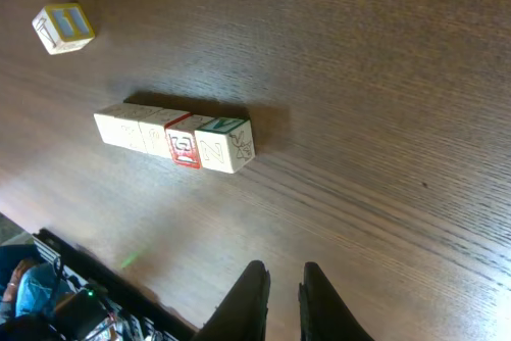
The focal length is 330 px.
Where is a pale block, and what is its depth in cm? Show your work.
Position in the image: (224, 137)
Opposite edges: (199, 149), (252, 141)
Apparent size = sqrt((252 - 199)^2 + (149 - 141)^2) = 54 px
Physical size ≈ 3.9 cm
Depth = focal length * physical size / apparent size = 330 * 3.9 / 54 = 23.8 cm
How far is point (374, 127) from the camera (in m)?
0.20
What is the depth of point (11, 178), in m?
0.58
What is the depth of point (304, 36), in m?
0.19
